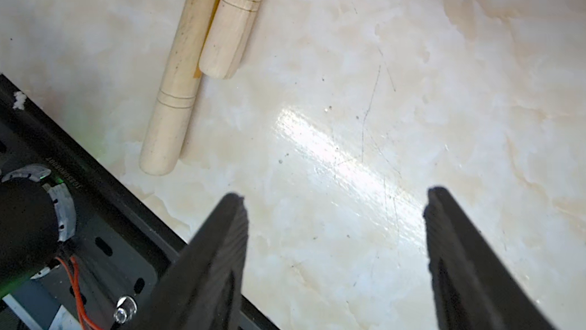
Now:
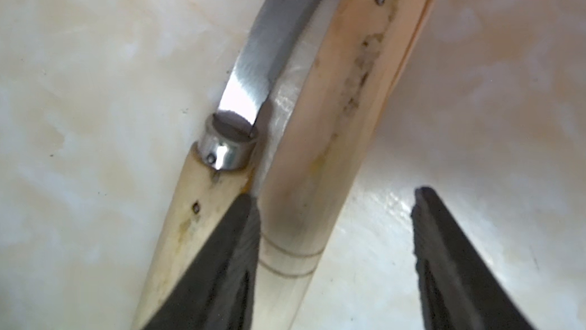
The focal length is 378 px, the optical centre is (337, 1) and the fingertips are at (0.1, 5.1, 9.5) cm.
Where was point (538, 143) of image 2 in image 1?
out of view
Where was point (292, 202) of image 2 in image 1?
out of view
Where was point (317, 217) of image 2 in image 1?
out of view
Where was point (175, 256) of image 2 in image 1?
[189, 11]
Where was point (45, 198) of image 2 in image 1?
[122, 21]
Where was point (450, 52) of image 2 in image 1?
out of view
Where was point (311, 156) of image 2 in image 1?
out of view
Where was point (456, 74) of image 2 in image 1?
out of view
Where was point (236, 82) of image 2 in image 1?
out of view
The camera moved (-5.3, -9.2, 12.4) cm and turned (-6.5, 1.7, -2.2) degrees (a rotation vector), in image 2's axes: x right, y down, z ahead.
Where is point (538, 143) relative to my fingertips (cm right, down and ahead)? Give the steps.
Match in image 1: out of view, so can't triangulate
Depth ≈ 10.5 cm
Right of the camera ≈ 5.6 cm
Down from the camera ≈ 3.7 cm
From the fingertips = (right, down, depth) − fingertips = (5.6, 3.7, 10.5) − (0.1, 5.1, 9.5) = (5.5, -1.4, 1.0) cm
Is that point where the fingertips would close? no
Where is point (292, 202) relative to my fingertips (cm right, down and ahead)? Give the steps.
Match in image 1: out of view, so can't triangulate
Depth ≈ 9.7 cm
Right of the camera ≈ -1.2 cm
Down from the camera ≈ 4.8 cm
From the fingertips = (right, down, depth) − fingertips = (-1.2, 4.8, 9.7) − (0.1, 5.1, 9.5) = (-1.3, -0.3, 0.2) cm
Is that point where the fingertips would close? yes
